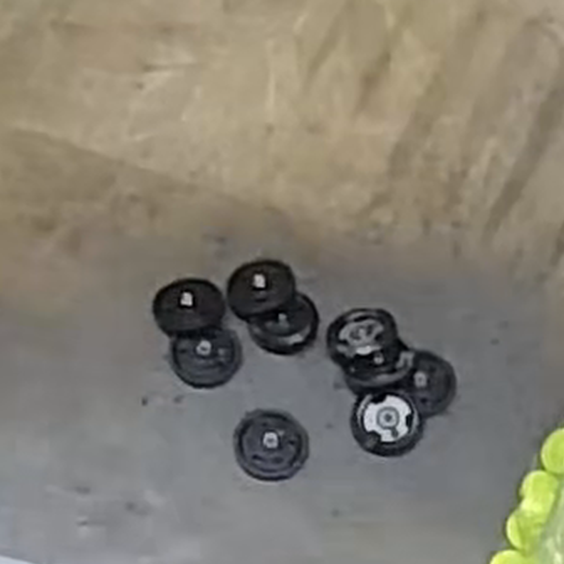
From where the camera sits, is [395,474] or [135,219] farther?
[135,219]

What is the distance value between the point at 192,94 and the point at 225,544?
149mm

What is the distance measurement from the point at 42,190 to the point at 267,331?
0.281ft

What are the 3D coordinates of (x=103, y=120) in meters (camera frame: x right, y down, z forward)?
(-0.056, -0.050, 0.383)

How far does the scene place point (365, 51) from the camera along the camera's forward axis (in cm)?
39.7

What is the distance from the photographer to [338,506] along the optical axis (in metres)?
0.320

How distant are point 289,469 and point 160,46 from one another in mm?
150

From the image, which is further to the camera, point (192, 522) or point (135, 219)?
point (135, 219)

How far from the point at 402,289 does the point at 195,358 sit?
0.065m

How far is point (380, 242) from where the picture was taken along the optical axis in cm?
36.3

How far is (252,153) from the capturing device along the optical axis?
0.378m

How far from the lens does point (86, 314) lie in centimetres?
34.7

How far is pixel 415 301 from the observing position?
351mm

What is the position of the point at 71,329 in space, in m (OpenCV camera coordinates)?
(-0.061, 0.014, 0.344)

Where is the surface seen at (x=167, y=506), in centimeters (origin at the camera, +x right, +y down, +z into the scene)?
(-3.1, 6.1, 32.0)

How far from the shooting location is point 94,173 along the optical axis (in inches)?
14.78

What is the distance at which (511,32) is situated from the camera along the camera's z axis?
0.402m

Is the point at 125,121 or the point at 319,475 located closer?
the point at 319,475

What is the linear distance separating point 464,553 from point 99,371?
0.114m

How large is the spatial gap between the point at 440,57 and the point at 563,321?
0.331 ft

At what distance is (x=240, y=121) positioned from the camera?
1.260 feet
